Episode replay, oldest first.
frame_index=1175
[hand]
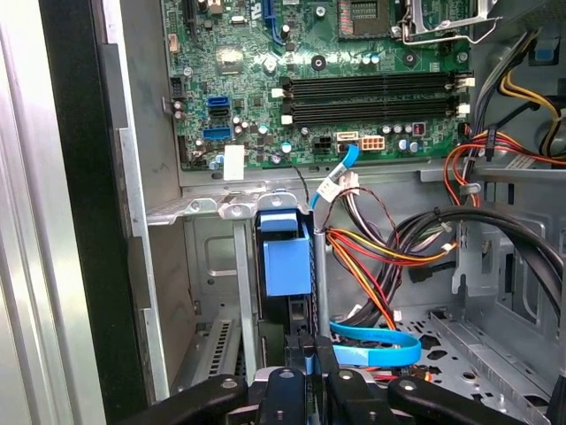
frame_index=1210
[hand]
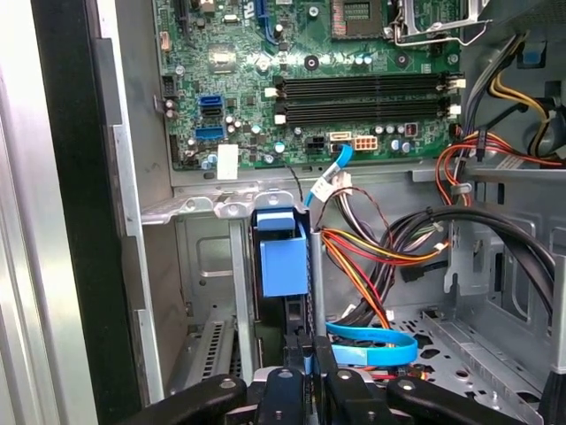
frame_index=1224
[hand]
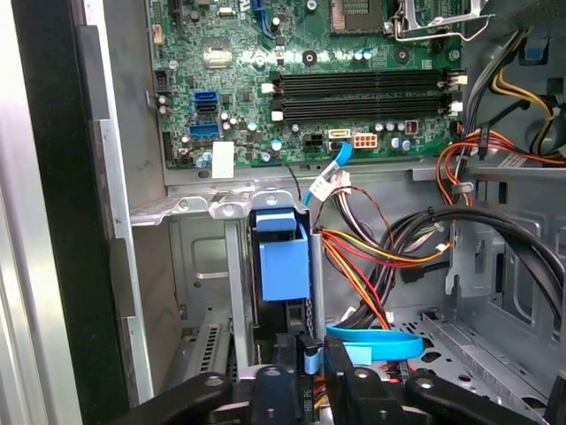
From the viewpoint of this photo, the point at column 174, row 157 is 10.9 inches away.
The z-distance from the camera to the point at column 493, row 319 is 10.6 inches.
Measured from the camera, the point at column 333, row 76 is 10.8 inches away.
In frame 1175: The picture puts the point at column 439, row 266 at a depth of 12.7 inches.
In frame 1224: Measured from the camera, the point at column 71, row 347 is 5.2 inches away.
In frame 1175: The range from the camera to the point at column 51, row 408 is 13.4 inches.
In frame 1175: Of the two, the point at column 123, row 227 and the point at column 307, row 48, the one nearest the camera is the point at column 123, row 227.
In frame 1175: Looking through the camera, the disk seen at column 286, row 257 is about 6.3 inches away.
